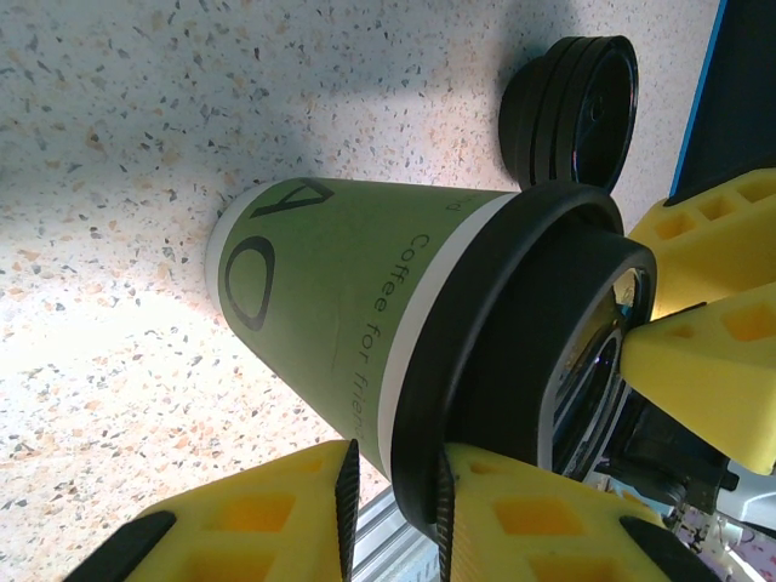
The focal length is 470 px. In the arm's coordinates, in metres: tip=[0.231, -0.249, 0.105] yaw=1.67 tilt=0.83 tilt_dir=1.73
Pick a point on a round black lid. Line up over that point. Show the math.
Round black lid: at (509, 352)
Where the gripper would land: (382, 455)
Error right in the picture ≈ 0.014 m
Error up in the picture ≈ 0.026 m
Picture right, in the arm's axes = (cos(yaw), sin(yaw)) = (cos(1.67), sin(1.67)) = (-0.099, 0.995)
Picture up, in the arm's axes = (-sin(yaw), cos(yaw)) = (-0.995, -0.099)
Move = error right * picture right + error up * picture up = 0.014 * (-0.099, 0.995) + 0.026 * (-0.995, -0.099) = (-0.027, 0.011) m
Goal = tip + move = (0.231, -0.249) + (-0.027, 0.011) = (0.204, -0.238) m
Length of the move = sqrt((-0.027)^2 + 0.011^2) = 0.029 m
Lined up before the move (within 0.02 m)? 0.029 >= 0.02, so no
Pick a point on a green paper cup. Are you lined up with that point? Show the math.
Green paper cup: at (329, 292)
Where the gripper would land: (382, 455)
Error right in the picture ≈ 0.007 m, after correcting for the viewing angle (in raw pixels, the point is left of the landing spot)
Error up in the picture ≈ 0.026 m
Picture right, in the arm's axes = (cos(yaw), sin(yaw)) = (cos(1.67), sin(1.67)) = (-0.099, 0.995)
Picture up, in the arm's axes = (-sin(yaw), cos(yaw)) = (-0.995, -0.099)
Move = error right * picture right + error up * picture up = 0.007 * (-0.099, 0.995) + 0.026 * (-0.995, -0.099) = (-0.027, 0.004) m
Goal = tip + move = (0.231, -0.249) + (-0.027, 0.004) = (0.204, -0.245) m
Length of the move = sqrt((-0.027)^2 + 0.004^2) = 0.027 m
Lined up (within 0.02 m)? 0.027 >= 0.02, so no
